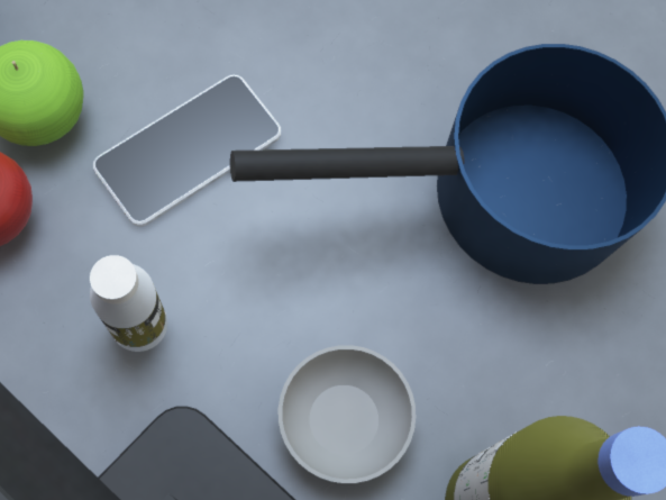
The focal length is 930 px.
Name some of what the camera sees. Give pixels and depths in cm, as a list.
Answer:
- pot (528, 161): 79.5 cm
- phone (185, 150): 77.4 cm
- bottle (555, 487): 48.6 cm
- bowl (346, 414): 71.5 cm

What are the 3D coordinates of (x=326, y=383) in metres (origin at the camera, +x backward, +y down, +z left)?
(-0.719, 0.104, 0.005)

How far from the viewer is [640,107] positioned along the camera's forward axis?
73.7 centimetres

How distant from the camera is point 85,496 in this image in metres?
0.429

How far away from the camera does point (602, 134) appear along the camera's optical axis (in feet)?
2.626

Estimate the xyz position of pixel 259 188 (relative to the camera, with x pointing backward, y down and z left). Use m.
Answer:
(-0.776, -0.051, 0.061)

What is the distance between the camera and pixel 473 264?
765 millimetres

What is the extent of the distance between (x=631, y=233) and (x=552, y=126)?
16.1 centimetres

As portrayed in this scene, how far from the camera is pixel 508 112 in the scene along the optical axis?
2.652 feet

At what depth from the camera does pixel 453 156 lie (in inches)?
27.20

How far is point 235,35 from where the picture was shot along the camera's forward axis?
82.2cm

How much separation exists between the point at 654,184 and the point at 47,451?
1.639 ft

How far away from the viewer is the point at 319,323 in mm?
742
